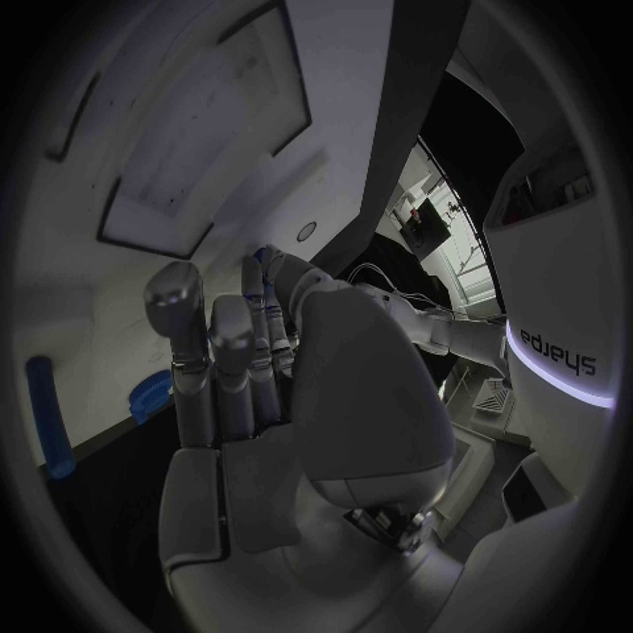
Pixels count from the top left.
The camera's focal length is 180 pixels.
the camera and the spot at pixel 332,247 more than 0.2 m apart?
Yes
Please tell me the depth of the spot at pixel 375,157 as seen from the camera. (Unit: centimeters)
Maybe 13.5 cm.
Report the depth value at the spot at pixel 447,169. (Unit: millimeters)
The camera is 797 mm from the spot at pixel 447,169.
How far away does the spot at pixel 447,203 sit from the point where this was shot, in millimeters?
2118 mm.
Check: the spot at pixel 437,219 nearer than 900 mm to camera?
No
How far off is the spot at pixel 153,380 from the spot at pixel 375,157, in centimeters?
Best guess: 28.4 cm.
